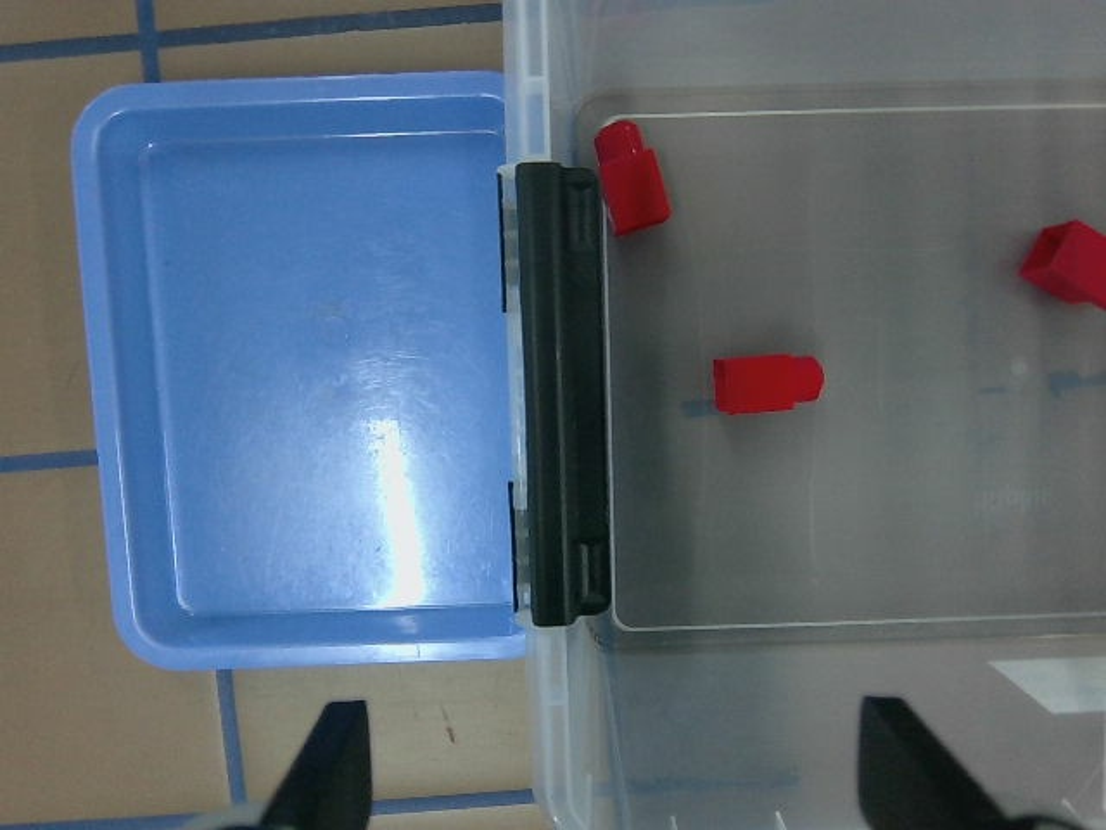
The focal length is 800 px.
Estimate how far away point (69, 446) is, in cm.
48.5
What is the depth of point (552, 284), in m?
0.305
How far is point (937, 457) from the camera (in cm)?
48.5
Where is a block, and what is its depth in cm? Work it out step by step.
Location: (769, 383)
Opposite edges: (715, 387), (825, 379)
Size in the image = sqrt((825 - 715)^2 + (387 - 379)^2) = 110 px
Physical size: about 6.2 cm
Distance = focal length * physical size / size in the image = 800 * 6.2 / 110 = 45.1 cm
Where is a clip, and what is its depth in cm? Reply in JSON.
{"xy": [562, 389], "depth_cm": 30.9}
